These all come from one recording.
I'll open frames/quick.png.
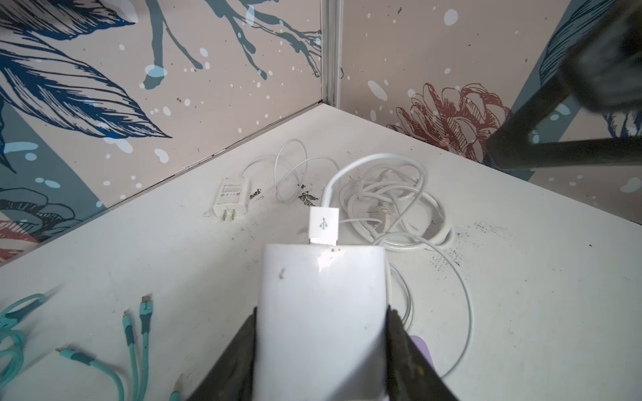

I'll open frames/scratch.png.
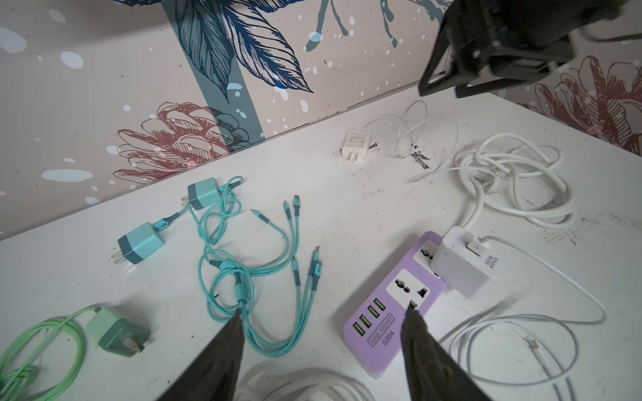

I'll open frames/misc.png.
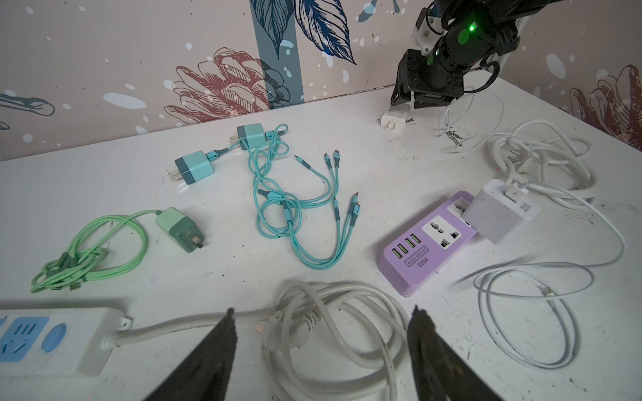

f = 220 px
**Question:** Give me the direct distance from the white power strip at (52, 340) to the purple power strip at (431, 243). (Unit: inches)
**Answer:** 15.1

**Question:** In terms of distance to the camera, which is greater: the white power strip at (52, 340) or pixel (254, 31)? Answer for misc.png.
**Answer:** pixel (254, 31)

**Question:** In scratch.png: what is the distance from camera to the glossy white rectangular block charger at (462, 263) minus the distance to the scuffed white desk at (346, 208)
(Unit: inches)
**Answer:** -5.8

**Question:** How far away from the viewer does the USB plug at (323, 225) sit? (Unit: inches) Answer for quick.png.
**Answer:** 3.7

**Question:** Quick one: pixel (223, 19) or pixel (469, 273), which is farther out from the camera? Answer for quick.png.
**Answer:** pixel (223, 19)

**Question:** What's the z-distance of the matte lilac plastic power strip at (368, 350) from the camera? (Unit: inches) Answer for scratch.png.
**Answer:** 8.2

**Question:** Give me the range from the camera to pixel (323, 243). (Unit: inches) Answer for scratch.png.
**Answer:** 12.6

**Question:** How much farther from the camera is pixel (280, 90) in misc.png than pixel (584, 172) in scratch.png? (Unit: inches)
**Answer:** 7.3

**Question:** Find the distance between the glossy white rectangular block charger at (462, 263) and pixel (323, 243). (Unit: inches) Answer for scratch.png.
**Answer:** 6.7

